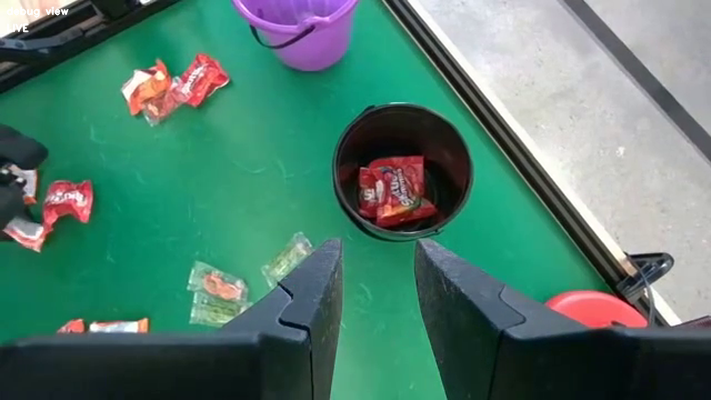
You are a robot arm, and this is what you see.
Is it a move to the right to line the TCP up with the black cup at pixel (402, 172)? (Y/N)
Y.
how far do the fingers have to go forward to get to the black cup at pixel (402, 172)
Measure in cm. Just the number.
35.4
